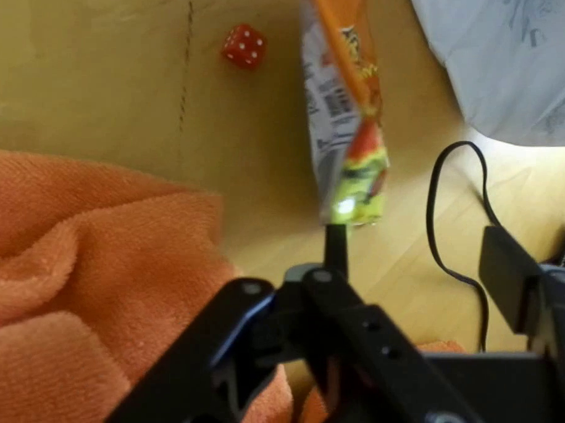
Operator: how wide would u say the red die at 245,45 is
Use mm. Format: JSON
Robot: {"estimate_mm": 19}
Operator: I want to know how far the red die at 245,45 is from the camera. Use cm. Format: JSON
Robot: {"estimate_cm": 21.8}
